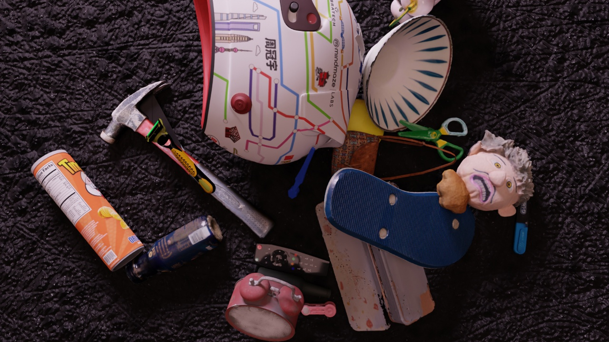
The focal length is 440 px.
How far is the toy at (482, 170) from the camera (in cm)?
65.1
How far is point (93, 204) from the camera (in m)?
0.687
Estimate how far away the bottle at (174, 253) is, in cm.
71.1
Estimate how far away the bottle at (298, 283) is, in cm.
70.9
